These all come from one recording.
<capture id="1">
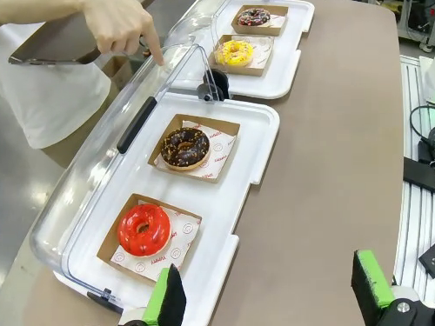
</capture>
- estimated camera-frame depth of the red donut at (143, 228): 50.8 cm
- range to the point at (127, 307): 43.7 cm
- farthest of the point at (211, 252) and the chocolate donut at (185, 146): The chocolate donut at (185, 146)
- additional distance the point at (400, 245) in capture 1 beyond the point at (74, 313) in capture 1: 11.0 cm
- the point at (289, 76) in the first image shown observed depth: 66.8 cm
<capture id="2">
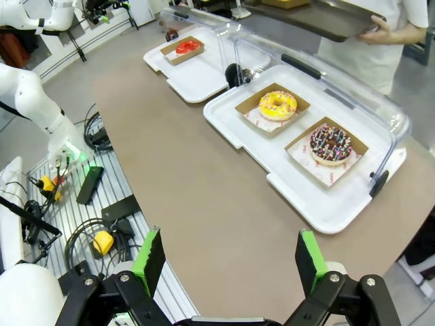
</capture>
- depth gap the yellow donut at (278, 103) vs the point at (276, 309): 22.5 cm
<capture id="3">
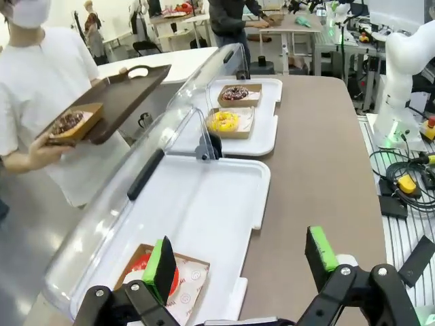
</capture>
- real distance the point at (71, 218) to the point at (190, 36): 346.6 cm
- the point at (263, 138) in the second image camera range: 56.8 cm
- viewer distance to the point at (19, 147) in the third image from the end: 208.9 cm
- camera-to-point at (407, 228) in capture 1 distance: 59.1 cm
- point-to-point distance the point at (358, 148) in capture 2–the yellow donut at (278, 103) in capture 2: 22.6 cm
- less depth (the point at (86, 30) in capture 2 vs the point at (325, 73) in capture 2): The point at (325, 73) in capture 2
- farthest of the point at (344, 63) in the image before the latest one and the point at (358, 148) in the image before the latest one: The point at (344, 63) in the image before the latest one
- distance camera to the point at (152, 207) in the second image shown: 53.4 cm
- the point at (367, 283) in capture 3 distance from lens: 8.5 cm
